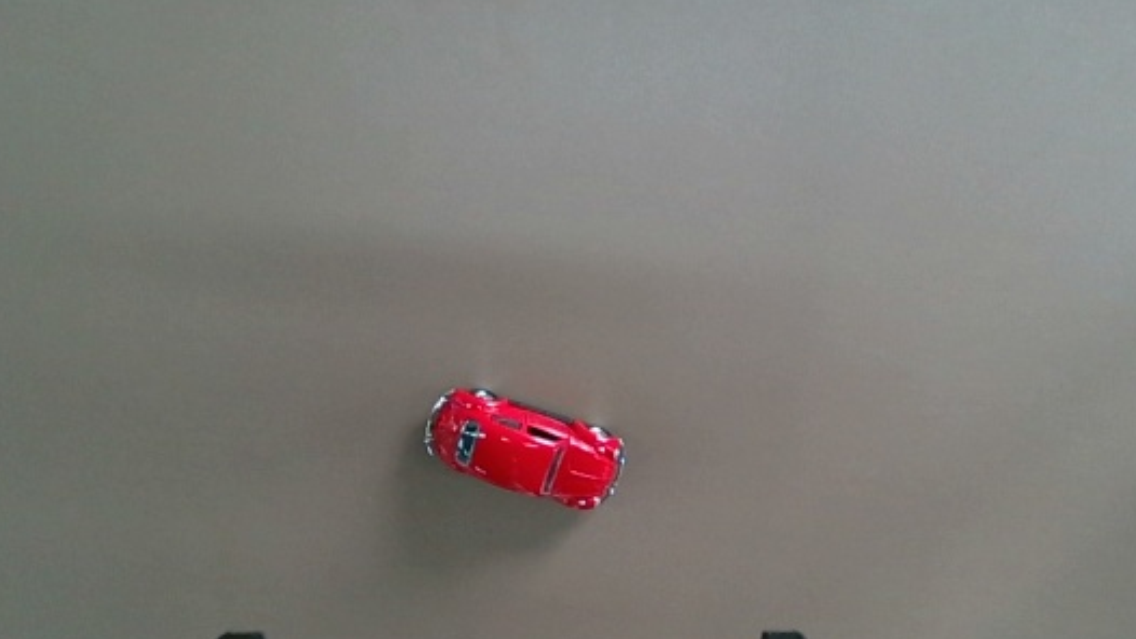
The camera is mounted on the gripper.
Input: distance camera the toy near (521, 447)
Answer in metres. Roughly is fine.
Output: 0.45m
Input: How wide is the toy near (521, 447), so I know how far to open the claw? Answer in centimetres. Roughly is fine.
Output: 5cm
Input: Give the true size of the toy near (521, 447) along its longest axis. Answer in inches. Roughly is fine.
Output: 4in
